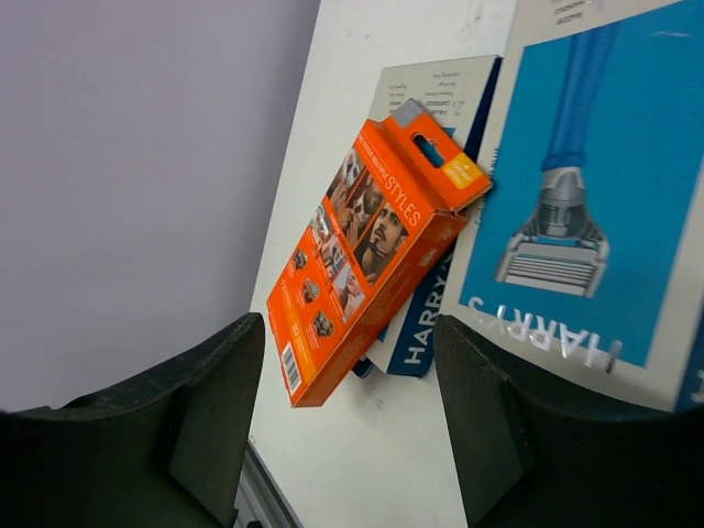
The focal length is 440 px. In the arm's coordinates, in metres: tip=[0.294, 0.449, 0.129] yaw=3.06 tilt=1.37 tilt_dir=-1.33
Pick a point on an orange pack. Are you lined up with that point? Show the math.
Orange pack: pixel (385, 220)
Spot straight below the gripper: (506, 338)
Offset right in the image ≈ -0.049 m
Offset up in the image ≈ 0.069 m
Image right, in the arm's axes = (cos(yaw), sin(yaw)) = (cos(3.06), sin(3.06)) = (-0.997, 0.082)
Image up, in the arm's axes = (-sin(yaw), cos(yaw)) = (-0.082, -0.997)
Move = offset right * image right + offset up * image up = -0.049 * (-0.997, 0.082) + 0.069 * (-0.082, -0.997) = (0.043, -0.073) m
Goal = tip + move = (0.294, 0.449) + (0.043, -0.073) = (0.337, 0.376) m
Length of the move = sqrt(0.043^2 + (-0.073)^2) = 0.085 m
Lined up (within 0.02 m)? 0.085 >= 0.02, so no
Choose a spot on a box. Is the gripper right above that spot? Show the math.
Box: pixel (580, 279)
Spot straight below the gripper: (506, 338)
Offset right in the image ≈ 0.037 m
Offset up in the image ≈ 0.018 m
Image right, in the arm's axes = (cos(yaw), sin(yaw)) = (cos(3.06), sin(3.06)) = (-0.997, 0.082)
Image up, in the arm's axes = (-sin(yaw), cos(yaw)) = (-0.082, -0.997)
Move = offset right * image right + offset up * image up = 0.037 * (-0.997, 0.082) + 0.018 * (-0.082, -0.997) = (-0.038, -0.015) m
Goal = tip + move = (0.294, 0.449) + (-0.038, -0.015) = (0.256, 0.434) m
Length of the move = sqrt((-0.038)^2 + (-0.015)^2) = 0.041 m
Lined up (within 0.02 m)? 0.041 >= 0.02, so no
